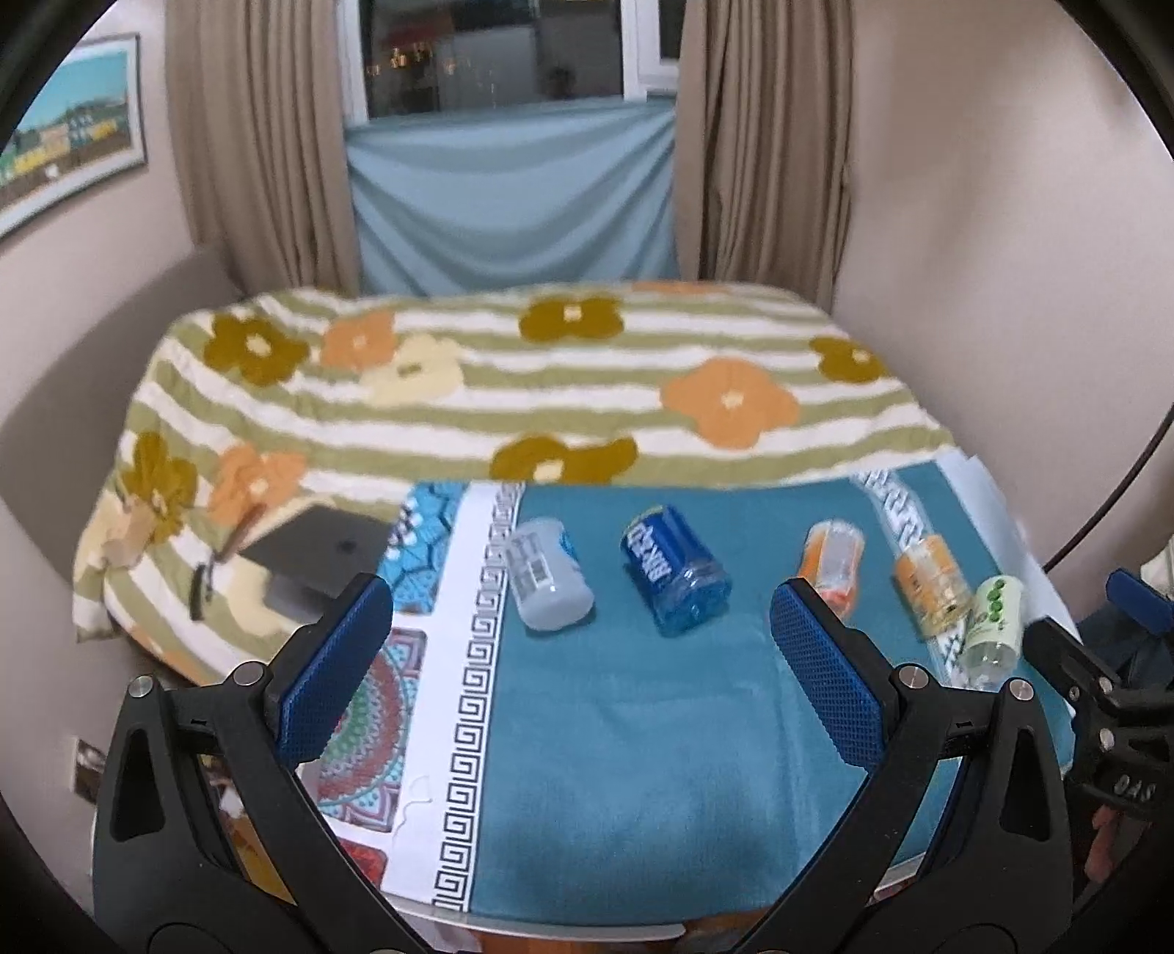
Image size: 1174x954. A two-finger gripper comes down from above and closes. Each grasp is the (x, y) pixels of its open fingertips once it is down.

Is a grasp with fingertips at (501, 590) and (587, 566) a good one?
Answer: Yes

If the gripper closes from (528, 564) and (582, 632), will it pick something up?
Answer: No

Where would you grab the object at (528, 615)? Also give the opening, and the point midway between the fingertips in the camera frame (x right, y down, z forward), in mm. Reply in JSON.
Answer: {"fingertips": [[500, 594], [588, 564]], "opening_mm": 77, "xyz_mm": [-32, 105, 357]}

